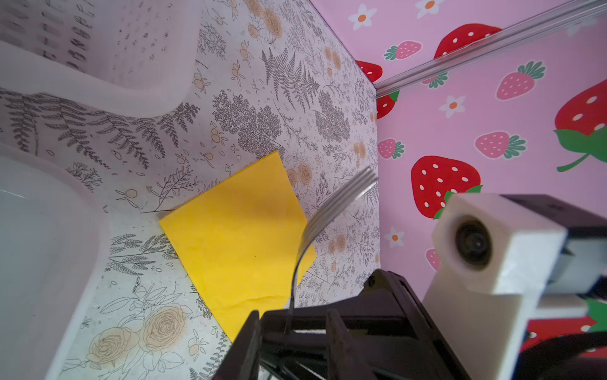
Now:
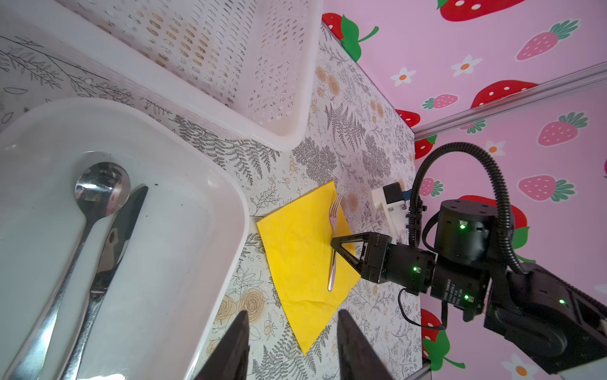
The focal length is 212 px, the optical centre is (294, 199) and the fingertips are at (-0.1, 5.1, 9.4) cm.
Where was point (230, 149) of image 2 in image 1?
[97, 115]
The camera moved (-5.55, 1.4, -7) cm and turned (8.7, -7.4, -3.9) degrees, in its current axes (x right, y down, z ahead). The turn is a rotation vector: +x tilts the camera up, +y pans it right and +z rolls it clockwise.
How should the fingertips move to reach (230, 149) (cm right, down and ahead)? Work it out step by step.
Match in image 1: (97, 115)
Lens distortion: small
Corrected for the turn = (97, 115) rotated by (-8.7, 7.4, 3.9) degrees = (154, 146)
Parallax in x = 154 - 230 = -76 px
Pixels from centre = 154 - 294 = -140 px
Depth = (focal length · move right - pixels from centre · move ahead) / parallax = (212 · (-5.55) - (-140) · (-7)) / (-76) = (-1176.6 - 980) / (-76) = -2156.6 / (-76) = 28.4 cm
Right of the camera ≈ -8.5 cm
Down from the camera ≈ -6.2 cm
Offset = (right, down, depth) - fingertips = (-8.5, -6.2, 28.4) - (-0.1, 5.1, 9.4) = (-8.4, -11.3, 19.0) cm
Would closing now pinch that exact spot? no
